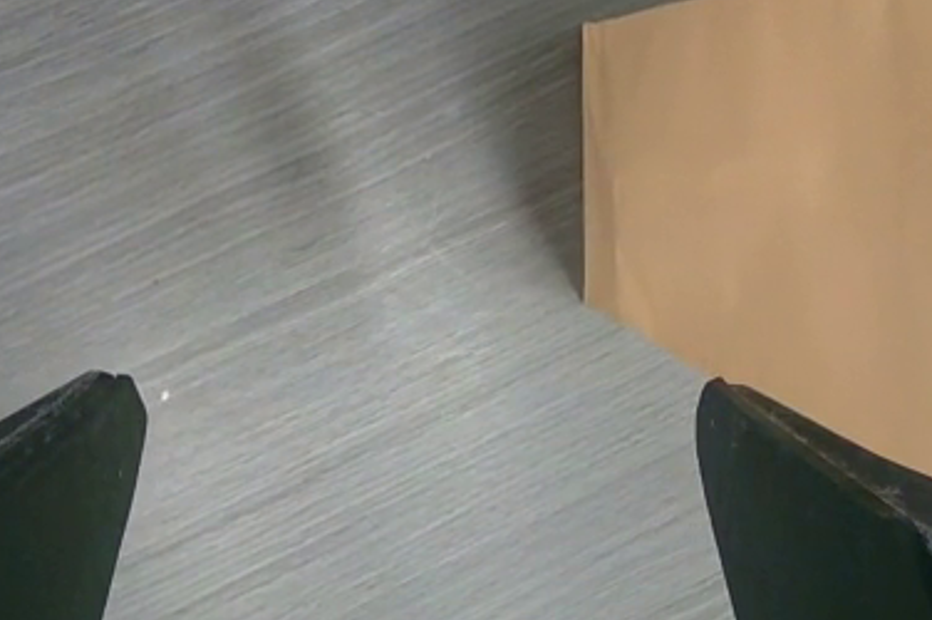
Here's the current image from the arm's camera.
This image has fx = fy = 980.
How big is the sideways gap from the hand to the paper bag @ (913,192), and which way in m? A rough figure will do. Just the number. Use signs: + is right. 0.10
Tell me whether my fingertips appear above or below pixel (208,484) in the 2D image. above
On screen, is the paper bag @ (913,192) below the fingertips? no
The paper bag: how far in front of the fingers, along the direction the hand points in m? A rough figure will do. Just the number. 0.05
